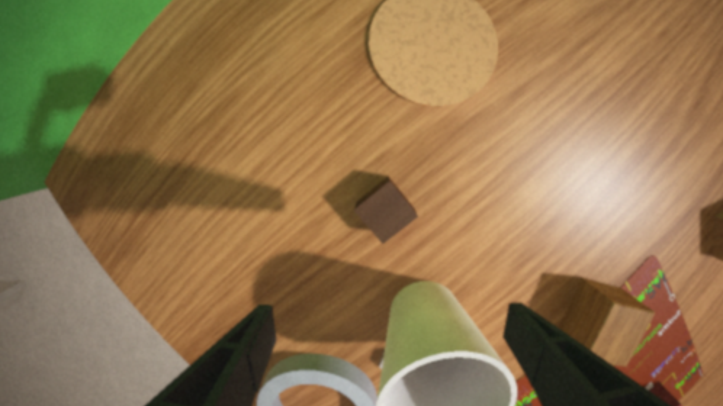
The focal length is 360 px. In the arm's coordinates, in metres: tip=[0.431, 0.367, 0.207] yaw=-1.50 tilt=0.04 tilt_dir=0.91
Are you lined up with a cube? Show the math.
Cube: pixel (385, 210)
Where the gripper would land: (385, 236)
Error right in the picture ≈ -0.001 m
Error up in the picture ≈ 0.016 m
Picture right, in the arm's axes = (cos(yaw), sin(yaw)) = (cos(-1.50), sin(-1.50)) = (0.071, -0.997)
Picture up, in the arm's axes = (-sin(yaw), cos(yaw)) = (0.997, 0.071)
Move = error right × picture right + error up × picture up = -0.001 × (0.071, -0.997) + 0.016 × (0.997, 0.071) = (0.016, 0.002) m
New position = tip + move = (0.431, 0.367) + (0.016, 0.002) = (0.447, 0.369) m
Distance to move = √(0.016² + 0.002²) = 0.016 m
Lined up (within 0.02 m)? 0.016 < 0.02, so yes
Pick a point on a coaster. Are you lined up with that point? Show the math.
Coaster: pixel (433, 44)
Where the gripper would land: (385, 236)
Error right in the picture ≈ 0.031 m
Error up in the picture ≈ 0.128 m
Picture right, in the arm's axes = (cos(yaw), sin(yaw)) = (cos(-1.50), sin(-1.50)) = (0.071, -0.997)
Picture up, in the arm's axes = (-sin(yaw), cos(yaw)) = (0.997, 0.071)
Move = error right × picture right + error up × picture up = 0.031 × (0.071, -0.997) + 0.128 × (0.997, 0.071) = (0.130, -0.022) m
New position = tip + move = (0.431, 0.367) + (0.130, -0.022) = (0.561, 0.345) m
Distance to move = √(0.130² + (-0.022)²) = 0.132 m
Lined up (within 0.02 m)? 0.132 ≥ 0.02, so no
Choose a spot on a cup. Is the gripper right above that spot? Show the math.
Cup: pixel (443, 387)
Where the gripper would land: (385, 236)
Error right in the picture ≈ 0.040 m
Error up in the picture ≈ -0.097 m
Picture right, in the arm's axes = (cos(yaw), sin(yaw)) = (cos(-1.50), sin(-1.50)) = (0.071, -0.997)
Picture up, in the arm's axes = (-sin(yaw), cos(yaw)) = (0.997, 0.071)
Move = error right × picture right + error up × picture up = 0.040 × (0.071, -0.997) + (-0.097) × (0.997, 0.071) = (-0.094, -0.047) m
New position = tip + move = (0.431, 0.367) + (-0.094, -0.047) = (0.337, 0.320) m
Distance to move = √((-0.094)² + (-0.047)²) = 0.105 m
Lined up (within 0.02 m)? 0.105 ≥ 0.02, so no
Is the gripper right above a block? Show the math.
Block: pixel (607, 321)
Where the gripper would land: (385, 236)
Error right in the picture ≈ 0.163 m
Error up in the picture ≈ -0.058 m
Picture right, in the arm's axes = (cos(yaw), sin(yaw)) = (cos(-1.50), sin(-1.50)) = (0.071, -0.997)
Picture up, in the arm's axes = (-sin(yaw), cos(yaw)) = (0.997, 0.071)
Move = error right × picture right + error up × picture up = 0.163 × (0.071, -0.997) + (-0.058) × (0.997, 0.071) = (-0.046, -0.167) m
New position = tip + move = (0.431, 0.367) + (-0.046, -0.167) = (0.385, 0.200) m
Distance to move = √((-0.046)² + (-0.167)²) = 0.173 m
Lined up (within 0.02 m)? 0.173 ≥ 0.02, so no
